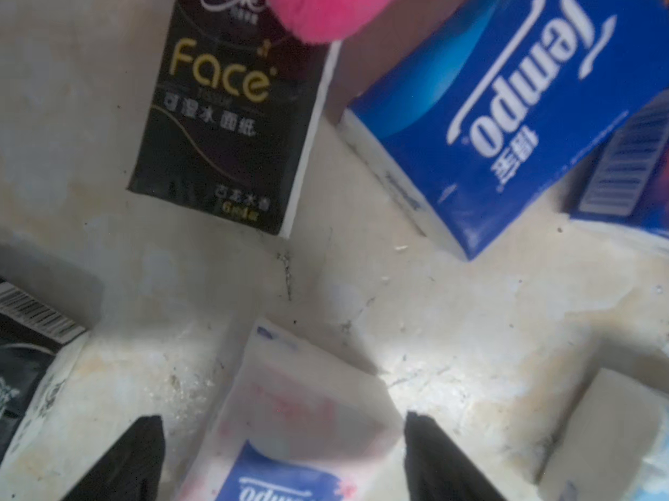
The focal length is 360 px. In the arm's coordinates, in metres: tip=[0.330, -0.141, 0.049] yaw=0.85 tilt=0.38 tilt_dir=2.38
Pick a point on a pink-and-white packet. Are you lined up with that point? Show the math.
Pink-and-white packet: at (282, 464)
Where the gripper would land: (291, 421)
Gap right in the picture ≈ -0.003 m
Gap up in the picture ≈ -0.012 m
Picture right, in the arm's axes = (cos(yaw), sin(yaw)) = (cos(0.85), sin(0.85)) = (0.660, 0.751)
Picture up, in the arm's axes = (-sin(yaw), cos(yaw)) = (-0.751, 0.660)
Move = gap right · picture right + gap up · picture up = -0.003 · (0.660, 0.751) + (-0.012) · (-0.751, 0.660) = (0.007, -0.010) m
Goal = tip + move = (0.330, -0.141) + (0.007, -0.010) = (0.337, -0.151) m
Length of the move = √(0.007² + (-0.010)²) = 0.012 m
Lined up (within 0.02 m)? 0.012 < 0.02, so yes
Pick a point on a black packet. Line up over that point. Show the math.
Black packet: at (233, 101)
Where the gripper would land: (291, 421)
Gap right in the picture ≈ -0.015 m
Gap up in the picture ≈ 0.082 m
Picture right, in the arm's axes = (cos(yaw), sin(yaw)) = (cos(0.85), sin(0.85)) = (0.660, 0.751)
Picture up, in the arm's axes = (-sin(yaw), cos(yaw)) = (-0.751, 0.660)
Move = gap right · picture right + gap up · picture up = -0.015 · (0.660, 0.751) + 0.082 · (-0.751, 0.660) = (-0.071, 0.043) m
Goal = tip + move = (0.330, -0.141) + (-0.071, 0.043) = (0.259, -0.098) m
Length of the move = √((-0.071)² + 0.043²) = 0.083 m
Lined up to begin with (within 0.02 m)? 0.083 ≥ 0.02, so no
